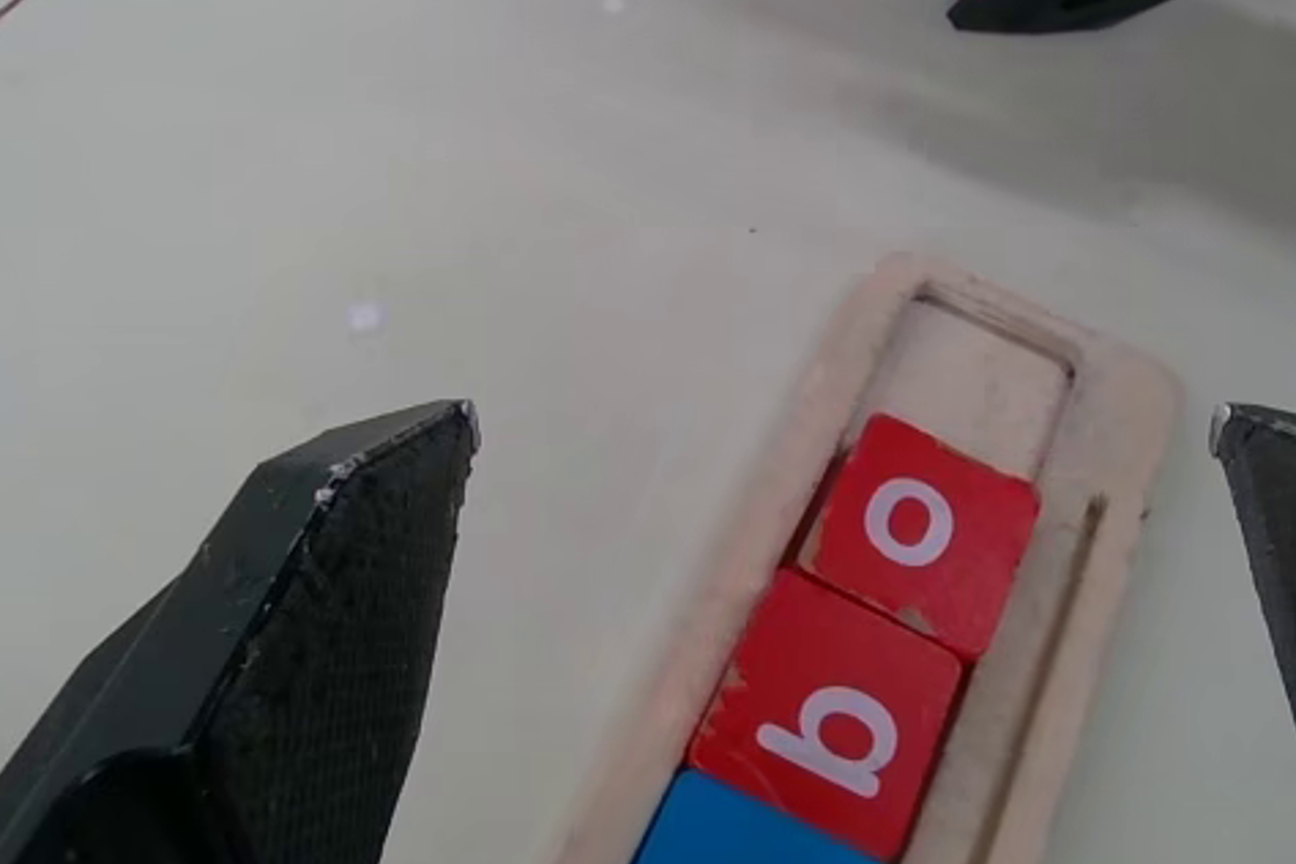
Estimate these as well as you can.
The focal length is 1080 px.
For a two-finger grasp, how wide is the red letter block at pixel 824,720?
30 millimetres
